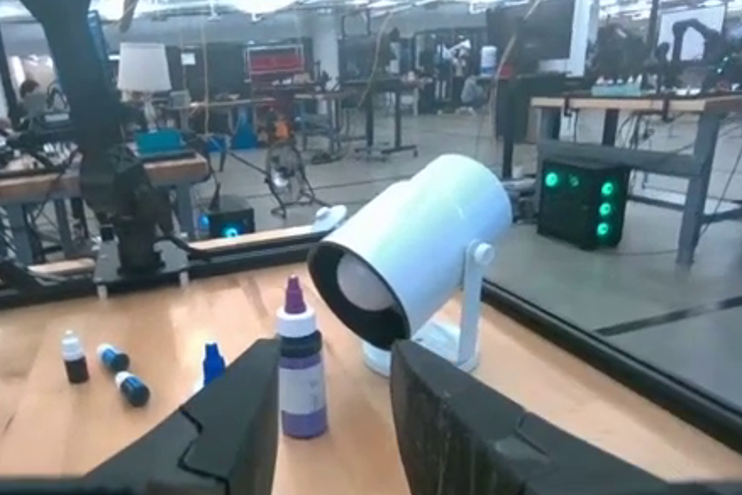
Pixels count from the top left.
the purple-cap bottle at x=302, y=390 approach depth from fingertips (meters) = 0.239
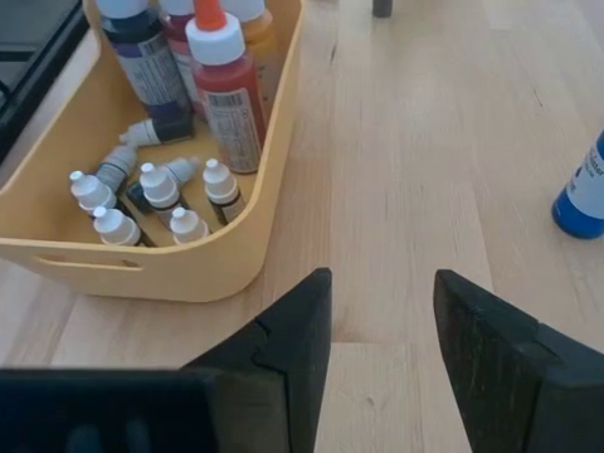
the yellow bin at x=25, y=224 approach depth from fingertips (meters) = 0.098
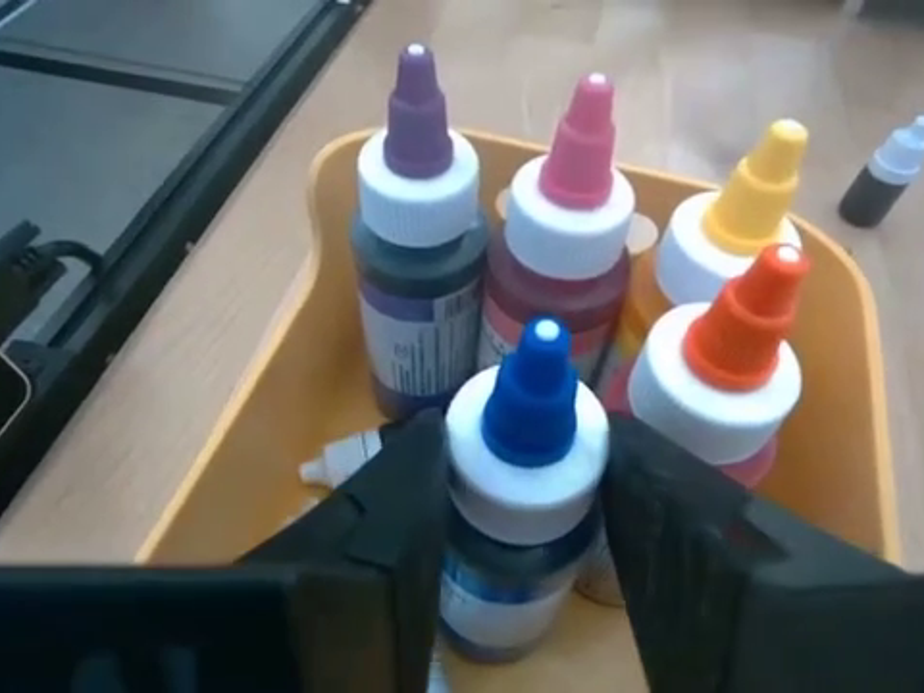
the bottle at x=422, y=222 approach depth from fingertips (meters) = 0.039
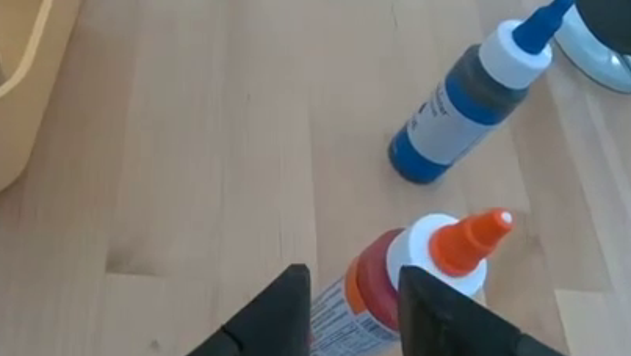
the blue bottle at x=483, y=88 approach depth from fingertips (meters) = 0.128
